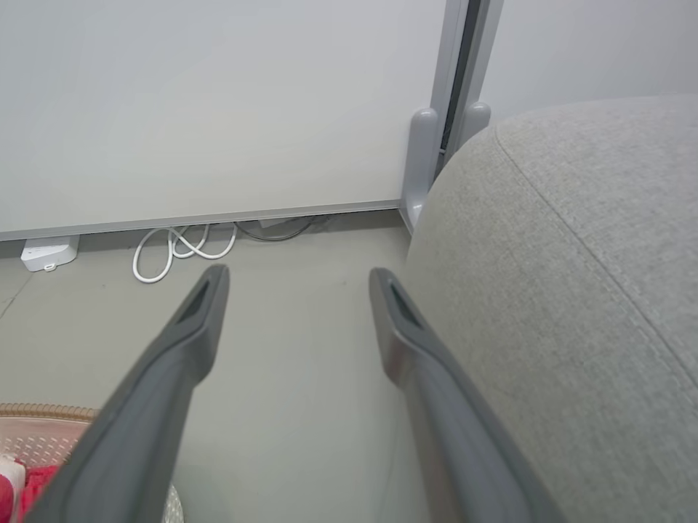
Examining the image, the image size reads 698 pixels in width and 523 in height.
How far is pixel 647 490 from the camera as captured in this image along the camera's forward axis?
0.426ft

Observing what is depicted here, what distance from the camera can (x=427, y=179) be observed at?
0.622 meters

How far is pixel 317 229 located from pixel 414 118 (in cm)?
27.8

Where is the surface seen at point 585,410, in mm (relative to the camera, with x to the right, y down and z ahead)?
(98, 62, 157)

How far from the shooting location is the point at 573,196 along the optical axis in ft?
0.688

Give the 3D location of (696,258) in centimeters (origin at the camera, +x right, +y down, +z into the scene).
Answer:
(14.5, -0.1, 16.1)

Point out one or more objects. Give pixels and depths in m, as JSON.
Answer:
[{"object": "seat", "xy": [624, 254], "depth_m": 0.175}]

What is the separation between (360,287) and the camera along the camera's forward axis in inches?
24.00

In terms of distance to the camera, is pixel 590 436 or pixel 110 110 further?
pixel 110 110

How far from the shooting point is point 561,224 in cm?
20.3

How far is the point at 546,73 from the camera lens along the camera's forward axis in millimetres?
541

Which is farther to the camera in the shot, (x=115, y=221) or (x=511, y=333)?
(x=115, y=221)

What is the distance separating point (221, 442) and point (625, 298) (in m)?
0.426

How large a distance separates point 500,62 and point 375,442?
53.7 centimetres

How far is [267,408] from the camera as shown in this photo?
0.451 m

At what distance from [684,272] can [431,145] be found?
1.524 ft

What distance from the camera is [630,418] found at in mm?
143

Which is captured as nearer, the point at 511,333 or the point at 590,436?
the point at 590,436
